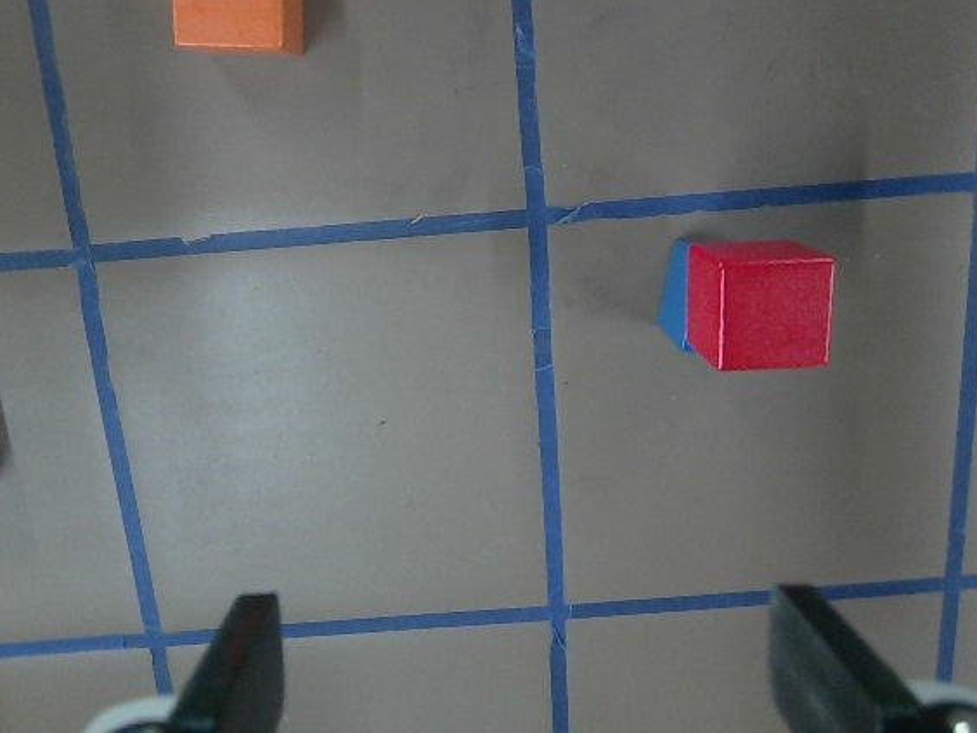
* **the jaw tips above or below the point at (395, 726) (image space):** above
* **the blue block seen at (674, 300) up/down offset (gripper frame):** up 3.8 cm
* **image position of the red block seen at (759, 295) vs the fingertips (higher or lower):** higher
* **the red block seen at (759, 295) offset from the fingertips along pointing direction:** 18.7 cm
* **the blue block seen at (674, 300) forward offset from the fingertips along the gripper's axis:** 26.2 cm
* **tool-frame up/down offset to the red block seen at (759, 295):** up 4.7 cm
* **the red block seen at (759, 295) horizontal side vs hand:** right
